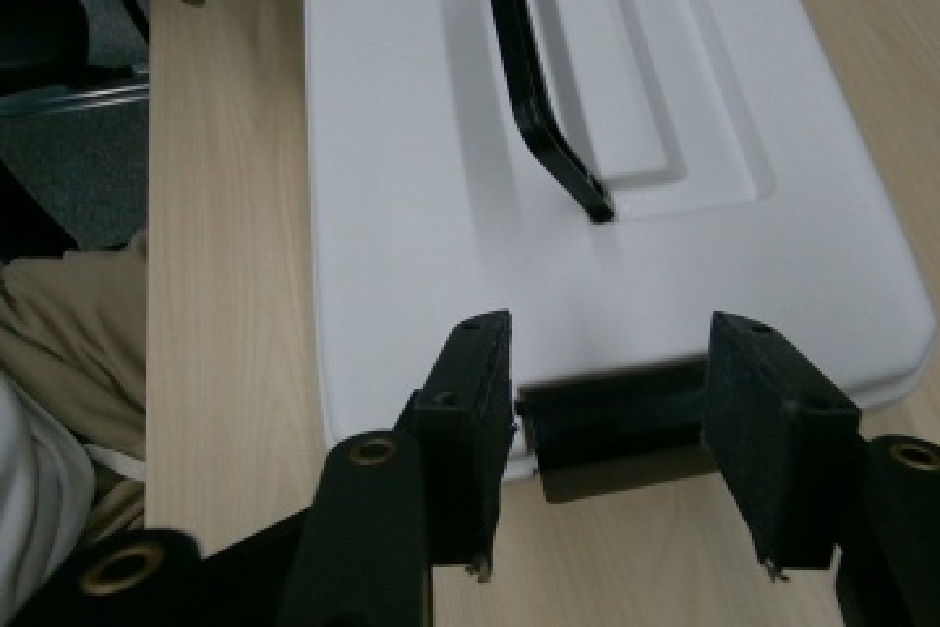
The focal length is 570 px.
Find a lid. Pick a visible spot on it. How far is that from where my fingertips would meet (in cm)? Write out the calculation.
Where the fingertips would meet: pixel (597, 346), depth ≈ 11.2 cm
Lid: pixel (432, 197), depth ≈ 17.5 cm
Ahead = object depth − fingertip depth = 17.5 − 11.2 = 6.3 cm
Right of the fingertips ≈ -4.6 cm
Down from the fingertips ≈ -4.2 cm
Distance = √(ahead² + right² + down²) = √(6.3² + (-4.6)² + (-4.2)²) = 8.9 cm
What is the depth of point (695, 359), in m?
0.154
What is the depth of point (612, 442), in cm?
14.9
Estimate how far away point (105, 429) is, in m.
0.376
